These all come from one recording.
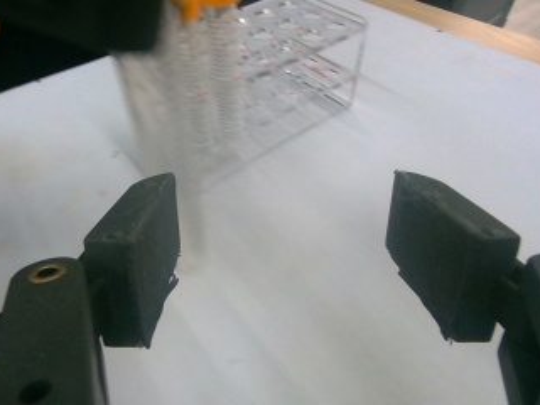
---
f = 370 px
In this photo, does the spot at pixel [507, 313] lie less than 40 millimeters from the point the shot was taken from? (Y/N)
N

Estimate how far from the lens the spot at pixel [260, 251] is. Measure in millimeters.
220 millimeters

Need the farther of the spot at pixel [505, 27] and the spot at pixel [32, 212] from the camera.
the spot at pixel [505, 27]

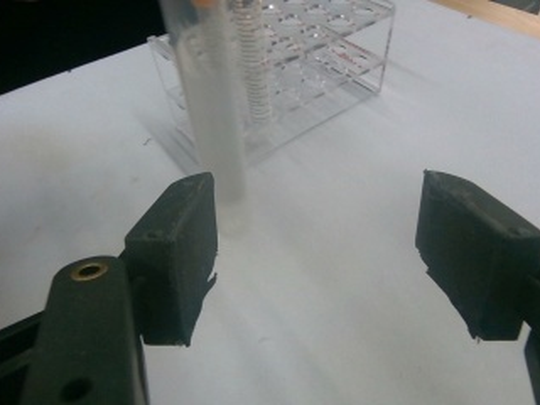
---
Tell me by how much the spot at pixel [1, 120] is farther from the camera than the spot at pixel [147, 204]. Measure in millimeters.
77 millimeters

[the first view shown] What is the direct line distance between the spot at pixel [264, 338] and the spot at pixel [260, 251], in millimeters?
52 millimeters

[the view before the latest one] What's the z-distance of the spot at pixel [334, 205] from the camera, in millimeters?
243 millimeters

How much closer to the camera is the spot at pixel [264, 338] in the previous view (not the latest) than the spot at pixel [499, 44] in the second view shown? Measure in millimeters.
158 millimeters

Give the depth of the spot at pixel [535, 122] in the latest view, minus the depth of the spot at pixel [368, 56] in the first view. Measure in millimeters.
-100 millimeters

